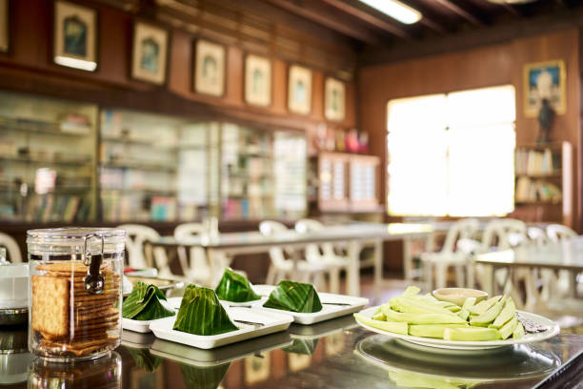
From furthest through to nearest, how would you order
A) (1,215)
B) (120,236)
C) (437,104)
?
(437,104) → (1,215) → (120,236)

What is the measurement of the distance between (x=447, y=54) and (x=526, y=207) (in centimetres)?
271

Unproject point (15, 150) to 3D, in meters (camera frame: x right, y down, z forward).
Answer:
(-2.48, -0.40, 4.79)

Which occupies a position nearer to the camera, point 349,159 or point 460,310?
point 460,310

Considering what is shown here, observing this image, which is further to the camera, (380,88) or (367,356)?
(380,88)

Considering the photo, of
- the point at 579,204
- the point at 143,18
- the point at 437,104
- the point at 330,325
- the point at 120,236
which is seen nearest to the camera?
the point at 120,236

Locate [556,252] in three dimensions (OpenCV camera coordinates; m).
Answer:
(1.56, 0.34, 3.13)

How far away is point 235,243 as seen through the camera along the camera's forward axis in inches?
144

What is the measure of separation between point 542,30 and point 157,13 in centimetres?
517

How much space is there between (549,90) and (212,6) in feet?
15.2

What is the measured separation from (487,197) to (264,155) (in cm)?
343

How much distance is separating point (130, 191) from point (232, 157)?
1.46m

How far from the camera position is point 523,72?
24.5 ft

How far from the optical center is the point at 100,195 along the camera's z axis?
5.24m

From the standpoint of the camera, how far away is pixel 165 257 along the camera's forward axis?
180 inches

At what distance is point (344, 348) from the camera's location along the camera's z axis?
2.80 feet

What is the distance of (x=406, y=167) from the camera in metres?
8.83

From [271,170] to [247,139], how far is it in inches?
22.4

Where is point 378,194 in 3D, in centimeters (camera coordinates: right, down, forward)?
(146, 1, 896)

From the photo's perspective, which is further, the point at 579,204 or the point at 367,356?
the point at 579,204

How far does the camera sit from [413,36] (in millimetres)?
8562

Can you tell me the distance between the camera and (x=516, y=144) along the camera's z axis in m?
7.52

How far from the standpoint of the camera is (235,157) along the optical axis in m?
6.70
